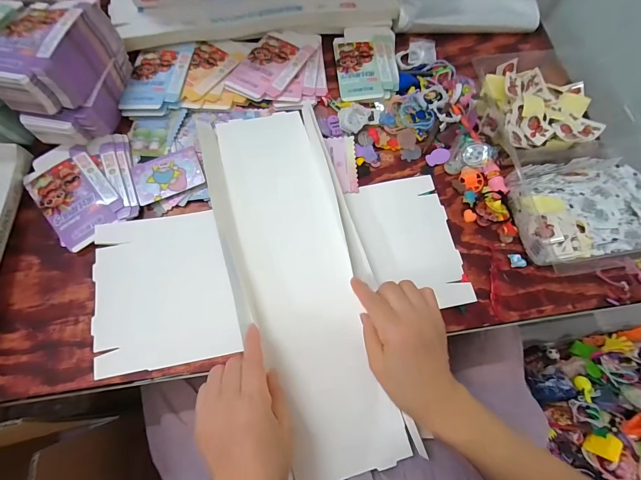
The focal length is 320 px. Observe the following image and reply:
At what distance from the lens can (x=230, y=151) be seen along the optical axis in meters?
0.440

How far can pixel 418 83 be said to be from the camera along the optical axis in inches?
19.47

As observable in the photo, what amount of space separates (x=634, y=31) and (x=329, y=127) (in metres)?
1.023

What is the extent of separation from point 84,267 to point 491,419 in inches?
18.69

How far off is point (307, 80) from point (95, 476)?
631mm

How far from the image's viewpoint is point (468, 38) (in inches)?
21.43

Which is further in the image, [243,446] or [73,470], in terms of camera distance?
[73,470]

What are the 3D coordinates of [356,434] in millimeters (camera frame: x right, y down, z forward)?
(38, 206, 339)

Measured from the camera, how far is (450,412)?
284 millimetres

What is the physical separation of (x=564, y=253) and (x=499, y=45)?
0.389 m

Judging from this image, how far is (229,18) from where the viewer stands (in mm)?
490

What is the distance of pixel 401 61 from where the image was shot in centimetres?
51.3

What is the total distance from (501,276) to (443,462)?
9.03 inches

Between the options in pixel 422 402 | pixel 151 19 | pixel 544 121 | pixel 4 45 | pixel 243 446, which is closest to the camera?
pixel 243 446

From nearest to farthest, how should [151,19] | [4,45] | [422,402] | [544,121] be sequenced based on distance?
1. [422,402]
2. [4,45]
3. [544,121]
4. [151,19]

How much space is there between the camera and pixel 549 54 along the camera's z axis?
54.5cm

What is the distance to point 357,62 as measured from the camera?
1.661 feet

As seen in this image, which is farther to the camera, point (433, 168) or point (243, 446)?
point (433, 168)

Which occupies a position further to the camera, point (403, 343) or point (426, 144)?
point (426, 144)

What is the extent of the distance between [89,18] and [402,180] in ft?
1.484

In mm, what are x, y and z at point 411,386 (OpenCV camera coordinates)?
(83, 133, 291)

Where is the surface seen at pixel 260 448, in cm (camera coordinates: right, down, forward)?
(-5.0, 17.1, 26.2)

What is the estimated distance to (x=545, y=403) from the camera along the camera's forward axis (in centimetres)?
56.5
